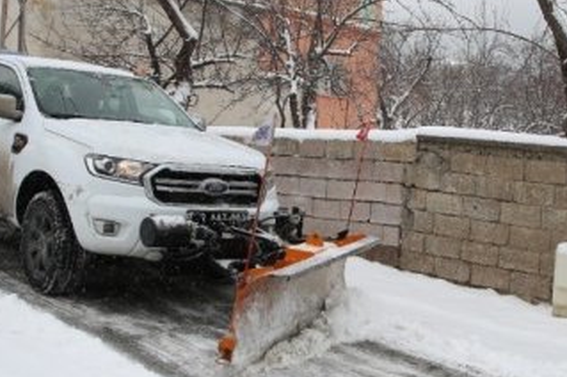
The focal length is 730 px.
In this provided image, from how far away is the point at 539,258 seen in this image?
6450 millimetres

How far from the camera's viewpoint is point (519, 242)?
259 inches

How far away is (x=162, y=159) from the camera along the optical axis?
542 cm

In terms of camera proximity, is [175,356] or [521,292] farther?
[521,292]

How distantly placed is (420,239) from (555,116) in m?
10.3

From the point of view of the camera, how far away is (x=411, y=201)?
7.44 meters

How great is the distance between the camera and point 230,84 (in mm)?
13852

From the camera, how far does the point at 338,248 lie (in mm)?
5171

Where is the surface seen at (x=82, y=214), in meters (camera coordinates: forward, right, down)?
(5.34, -1.41, 0.19)

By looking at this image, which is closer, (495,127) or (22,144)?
(22,144)

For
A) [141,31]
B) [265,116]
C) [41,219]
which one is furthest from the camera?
[265,116]

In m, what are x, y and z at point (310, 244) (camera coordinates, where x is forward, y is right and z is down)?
(5.20, 0.20, 0.40)

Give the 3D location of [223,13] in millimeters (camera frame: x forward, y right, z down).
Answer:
(14879, -1179, -3526)

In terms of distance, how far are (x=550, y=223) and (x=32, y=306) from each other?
4338 mm

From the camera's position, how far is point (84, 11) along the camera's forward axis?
18.1 meters

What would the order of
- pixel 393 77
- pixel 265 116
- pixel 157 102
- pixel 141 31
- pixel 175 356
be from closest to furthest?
pixel 175 356 → pixel 157 102 → pixel 141 31 → pixel 393 77 → pixel 265 116

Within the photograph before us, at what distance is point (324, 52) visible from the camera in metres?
11.9

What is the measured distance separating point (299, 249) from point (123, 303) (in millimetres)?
1650

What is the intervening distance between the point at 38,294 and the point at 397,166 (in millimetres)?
3702

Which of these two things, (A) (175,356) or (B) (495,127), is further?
(B) (495,127)

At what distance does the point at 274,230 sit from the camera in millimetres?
5807

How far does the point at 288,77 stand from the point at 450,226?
5.86m

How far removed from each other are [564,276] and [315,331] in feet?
7.47
